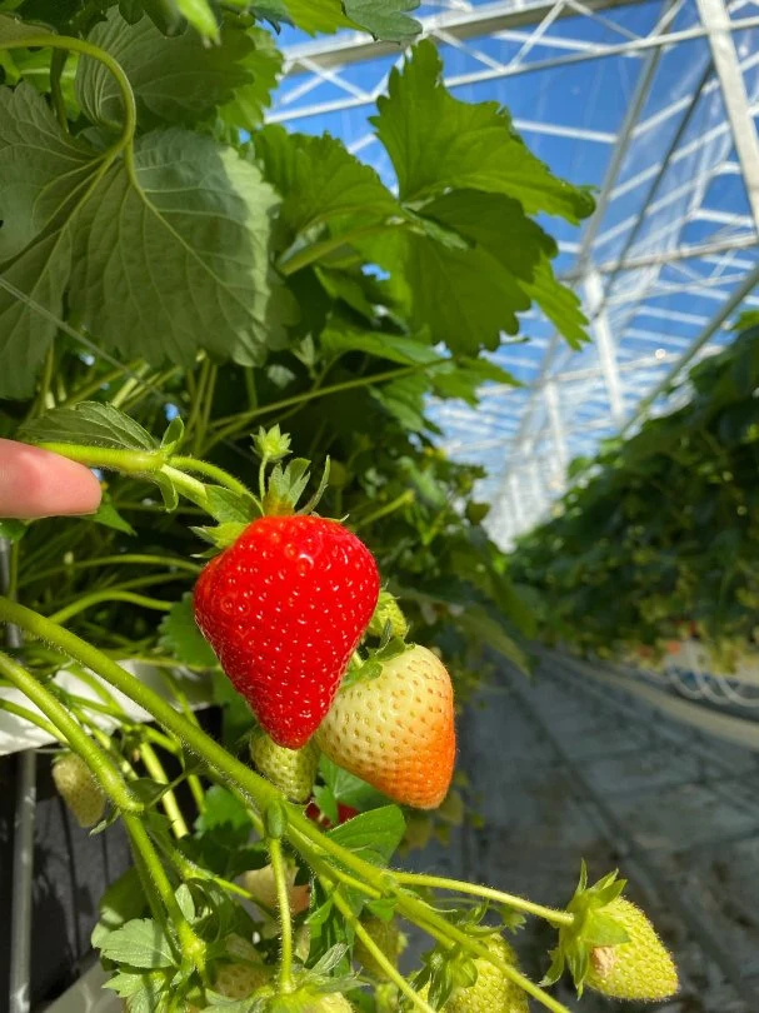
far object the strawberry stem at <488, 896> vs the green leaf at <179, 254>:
The green leaf
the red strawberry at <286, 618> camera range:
9.7 in
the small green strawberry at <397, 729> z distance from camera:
10.2 in
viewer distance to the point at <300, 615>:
9.7 in
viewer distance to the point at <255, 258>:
14.2 in
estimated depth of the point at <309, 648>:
9.7 in
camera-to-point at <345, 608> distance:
9.7 in
